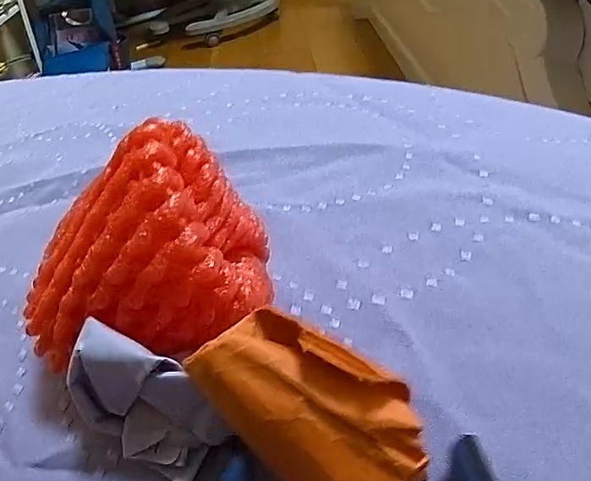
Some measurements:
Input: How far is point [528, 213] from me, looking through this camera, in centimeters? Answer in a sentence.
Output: The estimated depth of point [528, 213] from the camera is 18.0 cm.
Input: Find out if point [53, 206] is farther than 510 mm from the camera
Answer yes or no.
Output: No
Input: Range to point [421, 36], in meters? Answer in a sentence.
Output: In camera coordinates, point [421, 36] has a depth of 1.344 m.
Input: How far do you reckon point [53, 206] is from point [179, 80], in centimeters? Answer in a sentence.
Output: Measured point to point, point [53, 206] and point [179, 80] are 12.6 cm apart.
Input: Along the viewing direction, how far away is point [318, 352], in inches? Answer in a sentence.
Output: From where the picture was taken, point [318, 352] is about 4.2 in away.
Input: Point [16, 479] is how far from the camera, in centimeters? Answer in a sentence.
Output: From the lens, point [16, 479] is about 12.6 cm away.
